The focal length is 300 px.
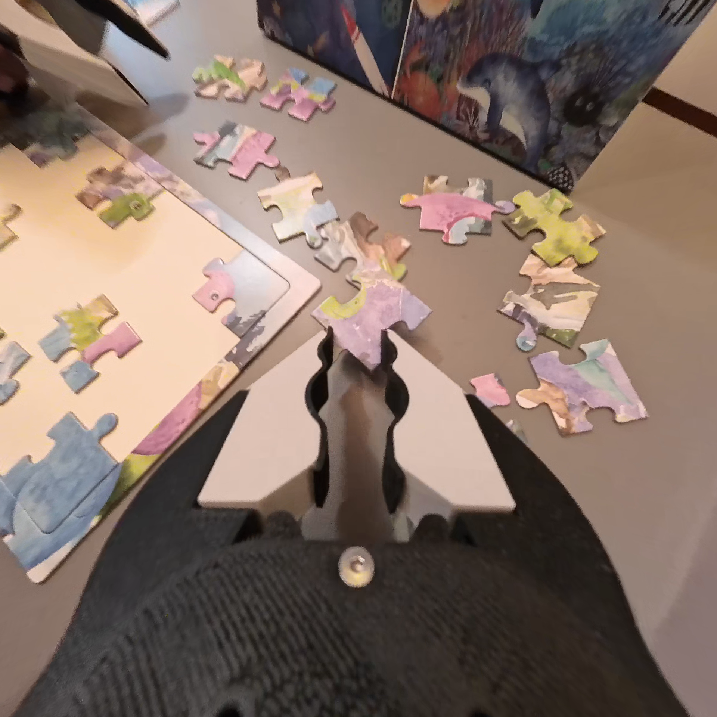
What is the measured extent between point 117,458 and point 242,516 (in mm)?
153

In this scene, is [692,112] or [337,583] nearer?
[337,583]

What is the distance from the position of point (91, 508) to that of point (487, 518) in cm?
19.9

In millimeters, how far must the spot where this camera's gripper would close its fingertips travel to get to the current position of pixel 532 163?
175

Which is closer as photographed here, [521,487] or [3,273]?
[521,487]

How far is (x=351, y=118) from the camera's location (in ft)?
0.774

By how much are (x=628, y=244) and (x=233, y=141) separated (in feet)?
0.942

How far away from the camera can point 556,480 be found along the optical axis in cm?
6.8

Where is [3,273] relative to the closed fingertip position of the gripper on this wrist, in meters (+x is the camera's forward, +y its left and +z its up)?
(0.052, 0.241, 0.044)

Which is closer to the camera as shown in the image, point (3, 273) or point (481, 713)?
point (481, 713)

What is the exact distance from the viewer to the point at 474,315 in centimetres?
18.2

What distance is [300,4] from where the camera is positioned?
0.769ft

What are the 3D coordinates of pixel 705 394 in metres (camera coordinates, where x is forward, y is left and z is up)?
(0.161, -0.186, -0.019)

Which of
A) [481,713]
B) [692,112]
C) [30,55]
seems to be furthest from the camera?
[692,112]

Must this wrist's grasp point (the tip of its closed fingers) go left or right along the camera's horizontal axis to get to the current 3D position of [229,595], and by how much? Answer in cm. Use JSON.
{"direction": "left", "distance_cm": 2.0}

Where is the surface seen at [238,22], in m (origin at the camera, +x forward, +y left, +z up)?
(0.278, 0.111, 0.311)

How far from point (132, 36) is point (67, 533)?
0.340m

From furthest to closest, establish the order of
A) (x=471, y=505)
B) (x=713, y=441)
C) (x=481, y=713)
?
(x=713, y=441) > (x=471, y=505) > (x=481, y=713)

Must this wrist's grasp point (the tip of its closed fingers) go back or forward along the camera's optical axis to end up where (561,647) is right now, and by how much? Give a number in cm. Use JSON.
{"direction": "back", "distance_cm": 11.1}

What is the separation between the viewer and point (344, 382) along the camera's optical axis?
0.173 metres

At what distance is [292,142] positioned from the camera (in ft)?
0.760

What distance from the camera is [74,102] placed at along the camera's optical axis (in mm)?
254

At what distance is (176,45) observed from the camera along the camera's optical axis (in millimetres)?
272

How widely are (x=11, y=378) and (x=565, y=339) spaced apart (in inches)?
13.04

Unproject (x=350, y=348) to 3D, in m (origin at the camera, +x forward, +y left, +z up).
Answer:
(0.158, 0.004, 0.005)

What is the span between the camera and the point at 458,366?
6.80 inches

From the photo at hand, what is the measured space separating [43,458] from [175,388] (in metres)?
0.078
